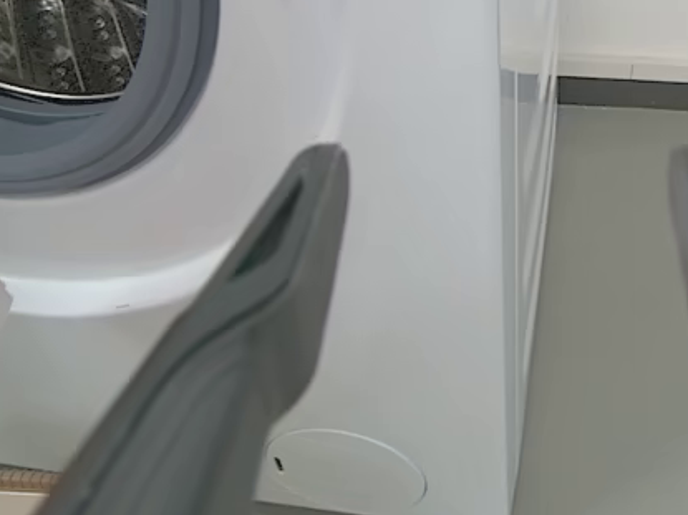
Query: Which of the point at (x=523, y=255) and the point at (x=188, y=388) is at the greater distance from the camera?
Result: The point at (x=523, y=255)
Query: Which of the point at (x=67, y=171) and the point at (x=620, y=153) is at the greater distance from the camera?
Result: The point at (x=620, y=153)
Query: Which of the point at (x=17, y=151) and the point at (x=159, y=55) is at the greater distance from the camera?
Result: The point at (x=17, y=151)
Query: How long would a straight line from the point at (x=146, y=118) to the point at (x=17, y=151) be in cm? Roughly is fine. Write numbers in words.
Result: Ten centimetres
